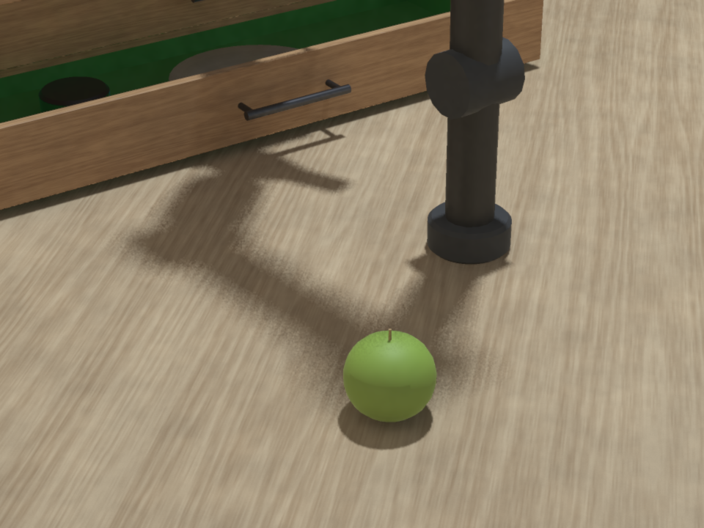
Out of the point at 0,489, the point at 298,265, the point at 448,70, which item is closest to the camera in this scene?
the point at 0,489

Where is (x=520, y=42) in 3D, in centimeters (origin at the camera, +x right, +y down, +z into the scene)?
(22.0, -28.9, 183.6)

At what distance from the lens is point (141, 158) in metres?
1.579

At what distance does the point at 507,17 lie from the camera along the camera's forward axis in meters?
1.805

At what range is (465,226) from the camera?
141.5cm

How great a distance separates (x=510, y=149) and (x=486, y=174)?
276 mm

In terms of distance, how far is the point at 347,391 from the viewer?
46.17 inches

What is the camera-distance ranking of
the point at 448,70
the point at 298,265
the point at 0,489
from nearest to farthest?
the point at 0,489 < the point at 448,70 < the point at 298,265

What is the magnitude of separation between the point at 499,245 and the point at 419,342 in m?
0.273

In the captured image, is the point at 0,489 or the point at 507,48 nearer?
the point at 0,489

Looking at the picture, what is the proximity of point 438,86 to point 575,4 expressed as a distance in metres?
0.811

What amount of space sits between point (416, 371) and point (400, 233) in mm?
349

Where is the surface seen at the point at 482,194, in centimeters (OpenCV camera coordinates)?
(13.0, -6.9, 139.9)

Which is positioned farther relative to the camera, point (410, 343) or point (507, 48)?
point (507, 48)

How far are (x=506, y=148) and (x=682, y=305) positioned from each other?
0.382m

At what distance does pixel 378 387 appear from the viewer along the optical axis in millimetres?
1146

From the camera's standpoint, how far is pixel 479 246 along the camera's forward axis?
140.5cm

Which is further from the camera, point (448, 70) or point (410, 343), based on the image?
point (448, 70)

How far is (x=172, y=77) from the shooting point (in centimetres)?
177.5

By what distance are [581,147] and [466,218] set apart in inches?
12.10

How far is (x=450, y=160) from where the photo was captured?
4.568 feet

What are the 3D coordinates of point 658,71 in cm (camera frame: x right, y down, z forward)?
(40.6, -25.5, 186.3)

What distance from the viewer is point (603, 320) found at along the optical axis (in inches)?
52.15
